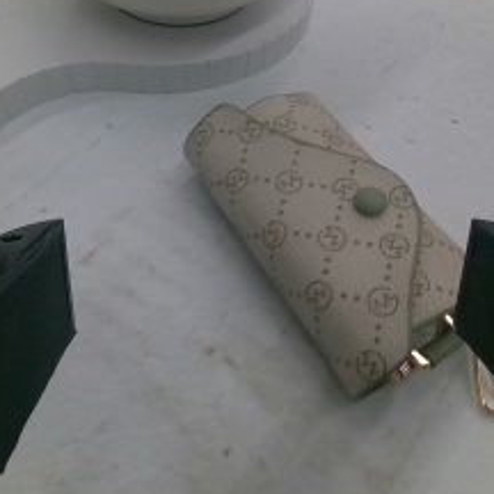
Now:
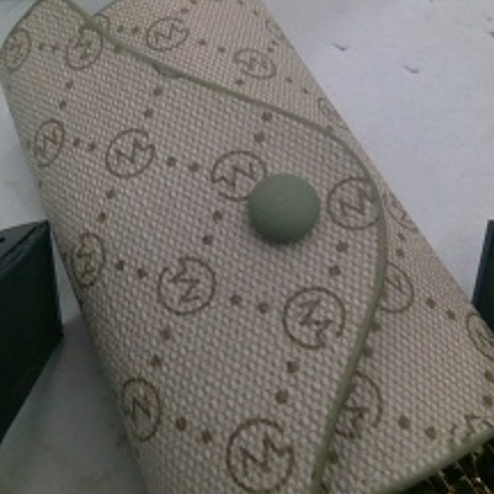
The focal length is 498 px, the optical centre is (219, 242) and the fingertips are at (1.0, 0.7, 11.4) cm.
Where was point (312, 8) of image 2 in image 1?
[349, 105]
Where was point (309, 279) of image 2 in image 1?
[388, 230]
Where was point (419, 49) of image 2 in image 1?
[413, 129]
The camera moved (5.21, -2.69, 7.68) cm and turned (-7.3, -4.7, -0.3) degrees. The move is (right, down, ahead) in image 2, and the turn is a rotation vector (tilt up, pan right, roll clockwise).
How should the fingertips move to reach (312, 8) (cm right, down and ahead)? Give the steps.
In image 1: (349, 105)
Lens distortion: small
Without the rotation = (349, 105) rotated by (7.3, 4.7, 0.3) degrees = (402, 30)
Disparity in x = 402 − 312 = 90 px
Pixels from centre = 402 − 219 = 183 px
Depth = (focal length × move right − pixels from centre × move ahead) ÷ disparity = (498 × 5.21 − 183 × 7.68) ÷ 90 = (2594.58 − 1405.44) ÷ 90 = 1189.14 ÷ 90 = 13.2 cm
Right of the camera = (x − centre x) × depth ÷ focal length = (312 − 219) × 13.2 ÷ 498 = 2.5 cm
Down from the camera = (y − centre y) × depth ÷ focal length = (8 − 242) × 13.2 ÷ 498 = -6.2 cm
Offset = (right, down, depth) − fingertips = (2.5, -6.2, 13.2) − (1.0, 0.7, 11.4) = (1.5, -6.9, 1.8) cm
If I closed now, would that point be between the fingertips? no
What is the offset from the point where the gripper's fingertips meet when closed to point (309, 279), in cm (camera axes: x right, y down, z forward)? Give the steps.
In image 1: (388, 230)
Lens distortion: small
Without the rotation = (388, 230) rotated by (7.3, 4.7, 0.3) degrees = (437, 166)
Disparity in x = 437 − 309 = 128 px
Pixels from centre = 437 − 219 = 218 px
Depth = (focal length × move right − pixels from centre × move ahead) ÷ disparity = (498 × 5.21 − 218 × 7.68) ÷ 128 = (2594.58 − 1674.24) ÷ 128 = 920.34 ÷ 128 = 7.2 cm
Right of the camera = (x − centre x) × depth ÷ focal length = (309 − 219) × 7.2 ÷ 498 = 1.3 cm
Down from the camera = (y − centre y) × depth ÷ focal length = (279 − 242) × 7.2 ÷ 498 = 0.5 cm
Offset = (right, down, depth) − fingertips = (1.3, 0.5, 7.2) − (1.0, 0.7, 11.4) = (0.3, -0.2, -4.2) cm
If I closed now, would that point be between the fingertips? maybe
